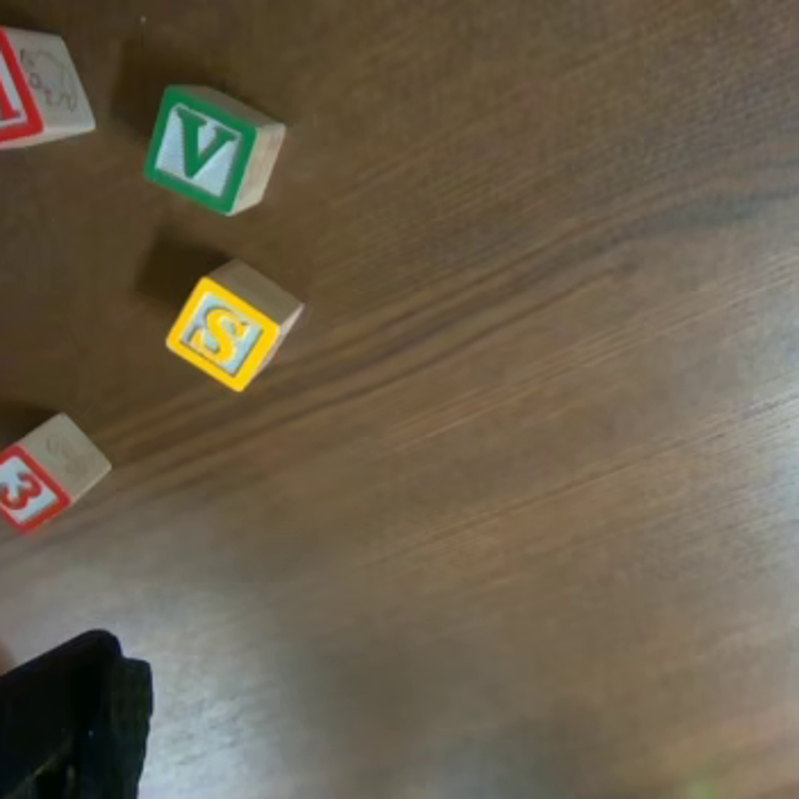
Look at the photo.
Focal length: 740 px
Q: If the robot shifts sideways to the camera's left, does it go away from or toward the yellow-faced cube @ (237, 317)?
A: toward
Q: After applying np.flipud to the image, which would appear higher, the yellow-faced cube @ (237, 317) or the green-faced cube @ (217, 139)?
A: the yellow-faced cube
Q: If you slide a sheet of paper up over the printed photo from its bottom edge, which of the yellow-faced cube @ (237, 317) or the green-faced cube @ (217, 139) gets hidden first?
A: the yellow-faced cube
